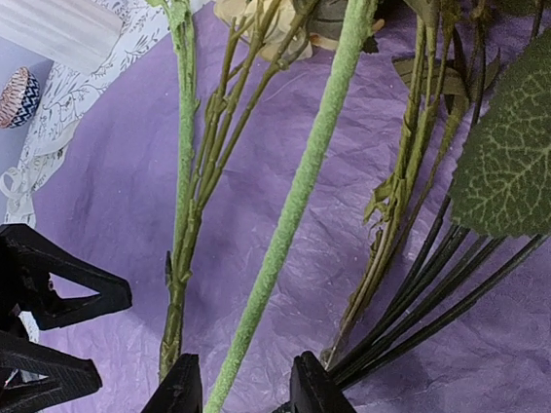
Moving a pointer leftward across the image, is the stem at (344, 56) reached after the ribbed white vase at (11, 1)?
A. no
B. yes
A

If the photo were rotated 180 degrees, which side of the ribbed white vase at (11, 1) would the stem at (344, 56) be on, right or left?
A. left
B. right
A

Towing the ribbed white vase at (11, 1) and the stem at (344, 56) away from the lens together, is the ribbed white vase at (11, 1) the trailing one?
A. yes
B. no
B

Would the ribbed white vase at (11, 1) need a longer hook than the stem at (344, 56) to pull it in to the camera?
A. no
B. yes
B

